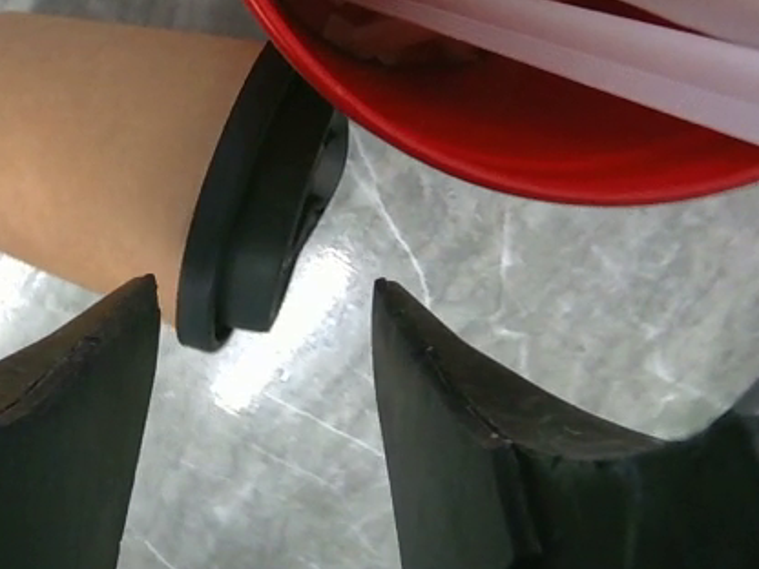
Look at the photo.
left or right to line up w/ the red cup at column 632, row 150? right
